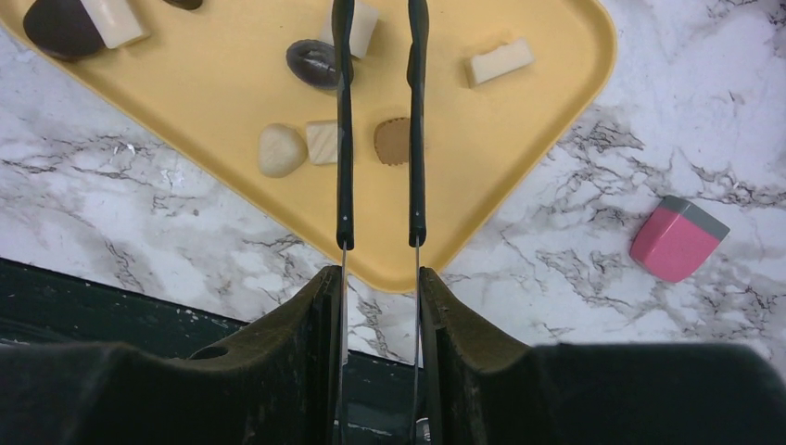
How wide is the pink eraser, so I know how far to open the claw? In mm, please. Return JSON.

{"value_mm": 48}

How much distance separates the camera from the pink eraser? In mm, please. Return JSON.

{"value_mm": 270}

